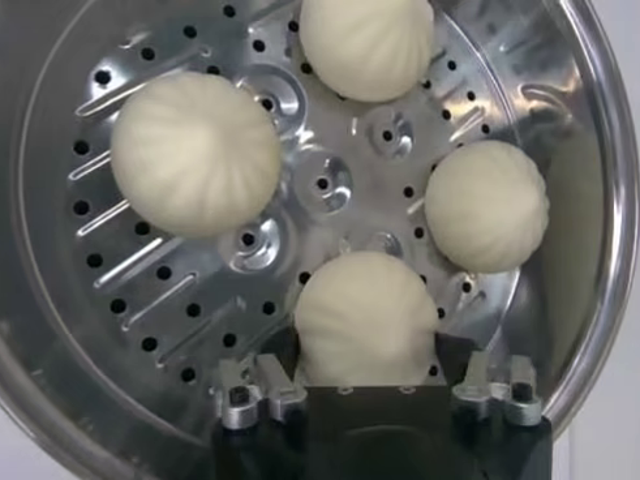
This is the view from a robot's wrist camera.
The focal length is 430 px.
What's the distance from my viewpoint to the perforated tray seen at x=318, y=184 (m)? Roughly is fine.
0.24 meters

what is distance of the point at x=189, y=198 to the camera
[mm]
184 millimeters

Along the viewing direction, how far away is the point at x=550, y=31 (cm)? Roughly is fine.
24 centimeters

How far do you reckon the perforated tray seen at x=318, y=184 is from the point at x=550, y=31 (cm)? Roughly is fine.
16 centimeters

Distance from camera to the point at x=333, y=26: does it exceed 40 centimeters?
No

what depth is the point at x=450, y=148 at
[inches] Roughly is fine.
10 inches

